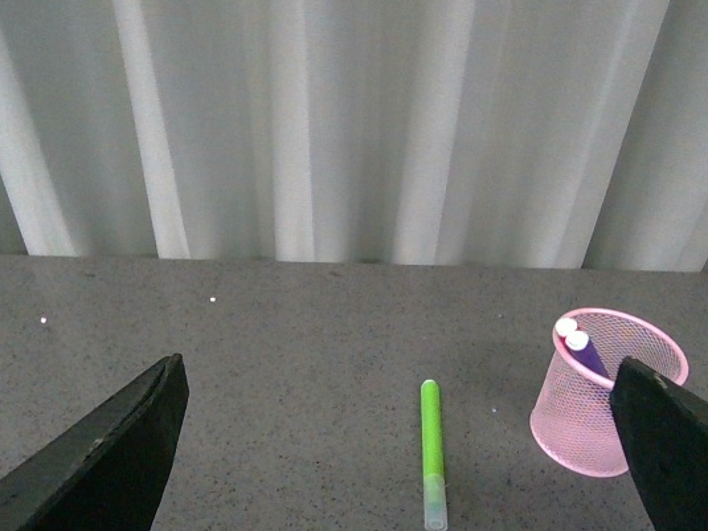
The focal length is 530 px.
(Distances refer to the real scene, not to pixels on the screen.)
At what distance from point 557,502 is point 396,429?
130 mm

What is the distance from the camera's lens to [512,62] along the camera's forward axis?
0.565 m

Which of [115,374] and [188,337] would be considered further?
[188,337]

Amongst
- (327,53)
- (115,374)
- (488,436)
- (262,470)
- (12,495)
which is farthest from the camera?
(327,53)

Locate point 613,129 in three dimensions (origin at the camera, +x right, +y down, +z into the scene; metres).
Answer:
(0.278, -0.146, 0.567)

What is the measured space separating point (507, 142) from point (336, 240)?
0.757ft

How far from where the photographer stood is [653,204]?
2.104 feet

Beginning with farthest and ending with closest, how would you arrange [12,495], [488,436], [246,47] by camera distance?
[246,47]
[488,436]
[12,495]

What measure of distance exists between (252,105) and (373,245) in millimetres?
227

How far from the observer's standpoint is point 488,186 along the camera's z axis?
2.104ft

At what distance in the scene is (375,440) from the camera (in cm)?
42.4

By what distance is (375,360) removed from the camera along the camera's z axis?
50.3cm

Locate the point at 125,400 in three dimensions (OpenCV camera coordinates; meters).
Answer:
(-0.036, 0.021, 0.082)

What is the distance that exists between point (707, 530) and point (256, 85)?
57.9 centimetres

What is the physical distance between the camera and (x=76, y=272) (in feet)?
1.991

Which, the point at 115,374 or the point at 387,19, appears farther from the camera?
the point at 387,19

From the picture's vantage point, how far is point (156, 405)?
0.085 metres

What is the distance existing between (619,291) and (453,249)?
203 mm

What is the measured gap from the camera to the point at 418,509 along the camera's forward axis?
1.229 feet

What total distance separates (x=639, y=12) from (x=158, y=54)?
0.454m

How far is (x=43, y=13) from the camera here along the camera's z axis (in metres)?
0.509

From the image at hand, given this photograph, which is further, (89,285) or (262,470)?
(89,285)

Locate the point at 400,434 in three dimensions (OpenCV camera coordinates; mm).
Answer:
(38, 138, 431)
